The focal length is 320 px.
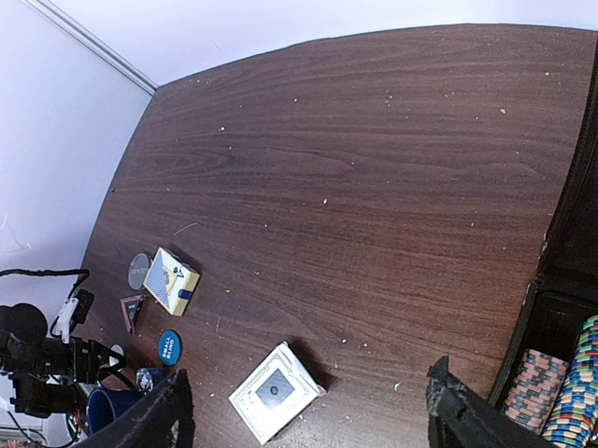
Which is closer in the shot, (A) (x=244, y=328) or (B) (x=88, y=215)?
(A) (x=244, y=328)

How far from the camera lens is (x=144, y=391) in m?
0.340

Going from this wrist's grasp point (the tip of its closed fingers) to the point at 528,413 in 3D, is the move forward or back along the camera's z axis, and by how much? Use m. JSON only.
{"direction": "forward", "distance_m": 0.060}

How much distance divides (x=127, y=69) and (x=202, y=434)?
82.7 cm

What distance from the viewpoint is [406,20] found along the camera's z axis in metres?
0.377

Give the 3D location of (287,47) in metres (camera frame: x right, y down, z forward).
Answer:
(-0.029, -0.309, 0.503)

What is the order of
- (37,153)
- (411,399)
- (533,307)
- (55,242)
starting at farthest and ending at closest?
(55,242)
(37,153)
(411,399)
(533,307)

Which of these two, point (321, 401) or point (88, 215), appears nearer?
point (321, 401)

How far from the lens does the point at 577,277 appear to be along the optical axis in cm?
17.0

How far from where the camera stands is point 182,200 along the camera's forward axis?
48.3 cm

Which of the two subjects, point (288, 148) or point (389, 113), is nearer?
point (389, 113)

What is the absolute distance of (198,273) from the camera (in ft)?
1.339

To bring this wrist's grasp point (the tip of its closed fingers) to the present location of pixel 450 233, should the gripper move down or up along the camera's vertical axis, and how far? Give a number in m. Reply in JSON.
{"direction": "up", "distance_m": 0.044}

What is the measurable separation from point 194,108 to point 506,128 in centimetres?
53.6

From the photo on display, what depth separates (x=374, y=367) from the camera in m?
0.262

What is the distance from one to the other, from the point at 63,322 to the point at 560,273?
1.975 ft

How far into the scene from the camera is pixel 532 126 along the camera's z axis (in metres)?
0.259

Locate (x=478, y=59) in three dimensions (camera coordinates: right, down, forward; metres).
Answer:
(0.216, -0.201, 0.314)

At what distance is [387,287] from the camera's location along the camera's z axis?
0.932 feet

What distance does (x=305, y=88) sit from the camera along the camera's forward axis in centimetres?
43.6

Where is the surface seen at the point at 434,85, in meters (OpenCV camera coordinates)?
(0.156, -0.164, 0.334)

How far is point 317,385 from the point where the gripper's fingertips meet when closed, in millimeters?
197

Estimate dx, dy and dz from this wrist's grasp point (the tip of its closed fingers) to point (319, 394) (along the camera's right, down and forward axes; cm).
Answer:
(1.2, 10.3, 16.9)

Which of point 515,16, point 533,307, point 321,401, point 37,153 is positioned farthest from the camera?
point 37,153

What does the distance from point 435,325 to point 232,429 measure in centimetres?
25.1

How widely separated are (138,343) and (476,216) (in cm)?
48.8

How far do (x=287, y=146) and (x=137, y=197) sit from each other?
0.346m
